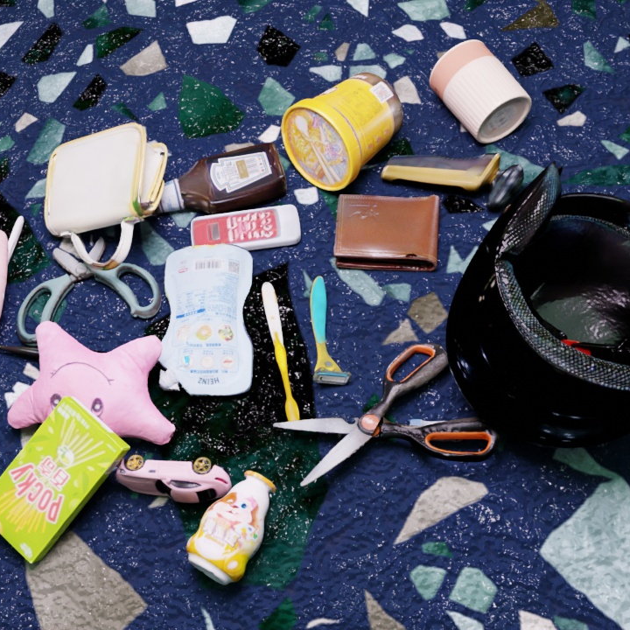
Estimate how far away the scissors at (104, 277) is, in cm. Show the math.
Opposite edges: (17, 316), (159, 286)
Physical size across the line of sight: about 17.8 cm
Apparent size = sqrt((159 - 17)^2 + (316 - 286)^2) = 145 px
Focal length: about 800 px
Distance from the camera = focal length * physical size / apparent size = 800 * 17.8 / 145 = 98.2 cm
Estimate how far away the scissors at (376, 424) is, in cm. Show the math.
Opposite edges: (289, 429), (438, 345)
Physical size across the line of sight: about 17.8 cm
Apparent size = sqrt((438 - 289)^2 + (429 - 345)^2) = 171 px
Distance from the camera = focal length * physical size / apparent size = 800 * 17.8 / 171 = 83.3 cm
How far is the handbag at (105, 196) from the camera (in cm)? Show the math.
Opposite edges: (107, 128), (106, 270)
Physical size across the line of sight: about 17.6 cm
Apparent size = sqrt((107 - 106)^2 + (270 - 128)^2) = 142 px
Distance from the camera = focal length * physical size / apparent size = 800 * 17.6 / 142 = 99.2 cm
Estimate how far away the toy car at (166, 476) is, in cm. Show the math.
Opposite edges: (116, 477), (230, 481)
Physical size across the line of sight: about 11.9 cm
Apparent size = sqrt((230 - 116)^2 + (481 - 477)^2) = 114 px
Distance from the camera = focal length * physical size / apparent size = 800 * 11.9 / 114 = 83.5 cm
